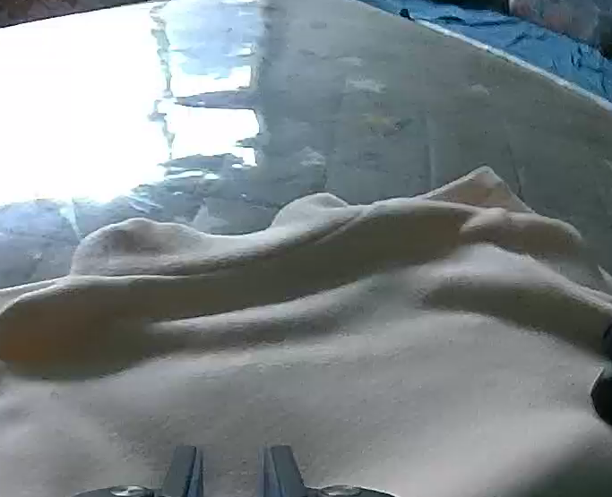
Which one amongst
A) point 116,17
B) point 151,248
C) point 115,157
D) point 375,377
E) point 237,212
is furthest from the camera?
point 116,17

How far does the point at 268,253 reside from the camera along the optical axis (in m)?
0.222

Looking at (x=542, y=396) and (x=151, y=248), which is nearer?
(x=542, y=396)

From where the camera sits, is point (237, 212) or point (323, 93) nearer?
point (237, 212)

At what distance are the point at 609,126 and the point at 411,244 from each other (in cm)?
29.3

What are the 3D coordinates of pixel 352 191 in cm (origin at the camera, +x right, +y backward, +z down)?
(2.3, -31.8, -2.8)

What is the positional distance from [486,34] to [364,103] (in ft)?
4.698

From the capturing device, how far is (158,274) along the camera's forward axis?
0.205 m

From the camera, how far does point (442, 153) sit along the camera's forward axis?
0.367 m

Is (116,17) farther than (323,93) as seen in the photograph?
Yes

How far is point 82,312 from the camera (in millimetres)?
188

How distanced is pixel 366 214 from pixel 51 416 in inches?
5.29

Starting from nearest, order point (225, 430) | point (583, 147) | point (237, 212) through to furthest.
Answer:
point (225, 430) < point (237, 212) < point (583, 147)

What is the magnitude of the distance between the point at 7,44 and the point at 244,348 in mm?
407

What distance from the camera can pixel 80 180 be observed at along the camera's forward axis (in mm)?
304

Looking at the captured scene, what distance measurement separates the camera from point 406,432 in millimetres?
168

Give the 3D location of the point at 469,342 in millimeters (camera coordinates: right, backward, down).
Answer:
(52, -204, 29)

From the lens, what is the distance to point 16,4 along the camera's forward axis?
1518 millimetres

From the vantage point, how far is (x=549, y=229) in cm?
25.7

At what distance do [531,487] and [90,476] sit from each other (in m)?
0.111

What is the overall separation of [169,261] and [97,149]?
0.481 feet

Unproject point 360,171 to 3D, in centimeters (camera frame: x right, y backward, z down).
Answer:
(2.8, -33.7, -3.9)

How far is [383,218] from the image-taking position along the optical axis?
24.4cm
